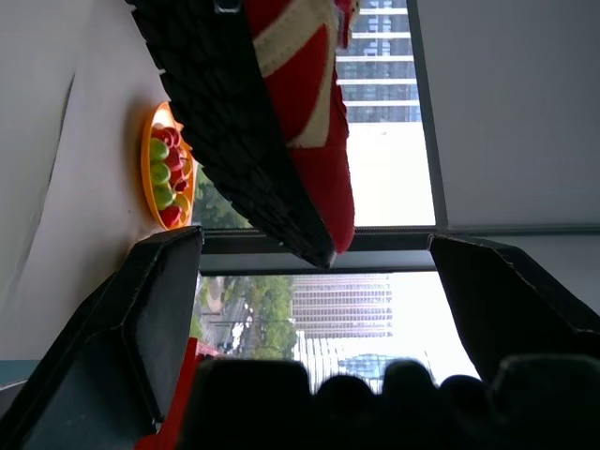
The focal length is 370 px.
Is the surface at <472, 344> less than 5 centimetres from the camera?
nope

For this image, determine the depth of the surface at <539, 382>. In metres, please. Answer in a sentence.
Relative to the camera, the surface at <539, 382> sits at a depth of 0.050 metres.

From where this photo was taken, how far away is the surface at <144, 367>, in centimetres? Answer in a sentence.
Seen from the camera, the surface at <144, 367> lies at a depth of 6.1 centimetres.

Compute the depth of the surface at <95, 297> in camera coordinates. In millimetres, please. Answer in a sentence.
Relative to the camera, the surface at <95, 297> sits at a depth of 63 millimetres.

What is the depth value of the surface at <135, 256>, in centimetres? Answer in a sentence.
Along the camera's viewing axis, the surface at <135, 256> is 7.2 centimetres out.

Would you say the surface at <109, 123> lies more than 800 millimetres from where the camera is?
nope

